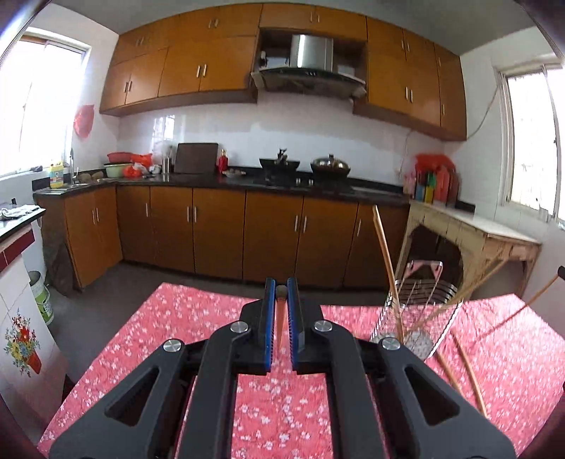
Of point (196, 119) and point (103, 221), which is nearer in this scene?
point (103, 221)

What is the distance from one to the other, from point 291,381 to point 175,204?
1451 mm

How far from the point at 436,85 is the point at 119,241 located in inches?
123.96

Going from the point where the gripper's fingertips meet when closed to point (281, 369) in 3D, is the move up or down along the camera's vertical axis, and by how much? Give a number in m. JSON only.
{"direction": "down", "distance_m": 0.180}

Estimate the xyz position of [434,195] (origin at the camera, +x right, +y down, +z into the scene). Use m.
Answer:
(1.398, -0.315, 1.635)

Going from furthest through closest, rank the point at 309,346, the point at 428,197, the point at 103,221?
the point at 428,197, the point at 103,221, the point at 309,346

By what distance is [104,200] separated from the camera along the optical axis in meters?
1.279

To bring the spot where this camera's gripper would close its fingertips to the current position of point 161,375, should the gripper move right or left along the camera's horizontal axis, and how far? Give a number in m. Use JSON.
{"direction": "left", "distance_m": 0.038}

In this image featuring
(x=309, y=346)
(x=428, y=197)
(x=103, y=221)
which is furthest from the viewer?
(x=428, y=197)

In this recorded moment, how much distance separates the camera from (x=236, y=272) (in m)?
1.578

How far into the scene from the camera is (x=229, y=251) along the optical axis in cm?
152.4

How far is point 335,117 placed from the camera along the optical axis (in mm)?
1751

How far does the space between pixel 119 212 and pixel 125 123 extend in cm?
117.1

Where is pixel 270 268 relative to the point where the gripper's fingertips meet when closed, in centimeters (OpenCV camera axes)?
(-8.4, 24.5, 143.1)

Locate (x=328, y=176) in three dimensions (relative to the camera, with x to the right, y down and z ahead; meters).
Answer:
(0.354, -0.405, 1.590)

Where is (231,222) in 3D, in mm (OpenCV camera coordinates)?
(-340, -46, 1459)

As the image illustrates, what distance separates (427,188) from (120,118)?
333.1cm

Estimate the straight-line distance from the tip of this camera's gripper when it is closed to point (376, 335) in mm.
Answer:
315

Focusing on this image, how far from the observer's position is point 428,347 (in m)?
0.303

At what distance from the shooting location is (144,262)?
5.195 ft

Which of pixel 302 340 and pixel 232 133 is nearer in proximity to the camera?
pixel 302 340

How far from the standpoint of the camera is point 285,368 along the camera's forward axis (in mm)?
289

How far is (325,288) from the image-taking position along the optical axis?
65.05 inches

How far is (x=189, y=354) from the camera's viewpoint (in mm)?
65

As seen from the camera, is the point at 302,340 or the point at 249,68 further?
the point at 249,68

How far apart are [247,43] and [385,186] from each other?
5.807 feet

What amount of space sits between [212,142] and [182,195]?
0.717m
